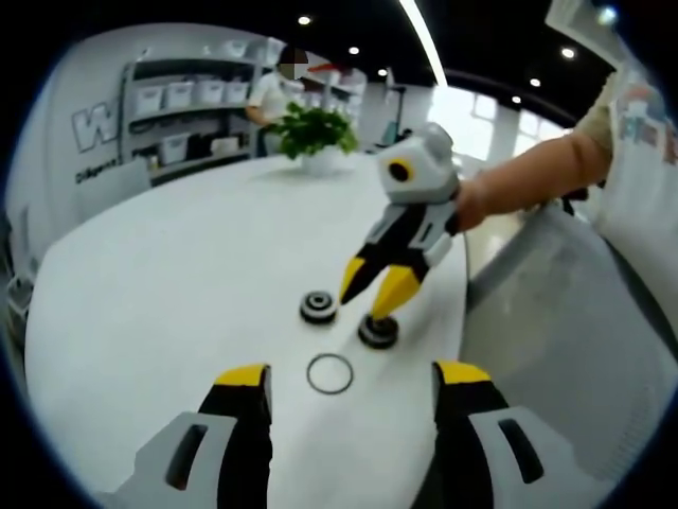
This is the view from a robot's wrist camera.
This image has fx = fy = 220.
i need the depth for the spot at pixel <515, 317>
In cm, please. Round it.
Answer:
Approximately 23 cm.
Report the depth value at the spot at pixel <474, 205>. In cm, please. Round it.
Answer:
Approximately 23 cm.
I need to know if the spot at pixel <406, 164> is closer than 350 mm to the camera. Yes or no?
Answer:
Yes.
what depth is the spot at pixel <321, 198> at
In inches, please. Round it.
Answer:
Approximately 24 in.
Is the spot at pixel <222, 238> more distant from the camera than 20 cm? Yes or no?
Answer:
Yes.
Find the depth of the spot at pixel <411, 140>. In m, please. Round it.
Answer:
Approximately 0.20 m.
